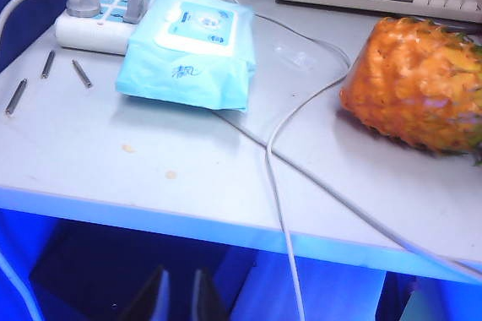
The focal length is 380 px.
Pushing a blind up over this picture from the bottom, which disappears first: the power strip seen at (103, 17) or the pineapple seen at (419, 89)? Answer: the pineapple
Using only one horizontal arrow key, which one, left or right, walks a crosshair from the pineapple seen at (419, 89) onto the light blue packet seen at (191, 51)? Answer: left
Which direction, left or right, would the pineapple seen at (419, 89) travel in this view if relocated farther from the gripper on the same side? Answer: right
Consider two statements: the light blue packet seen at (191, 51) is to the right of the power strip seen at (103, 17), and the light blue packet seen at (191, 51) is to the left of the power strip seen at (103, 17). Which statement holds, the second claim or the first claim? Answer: the first claim
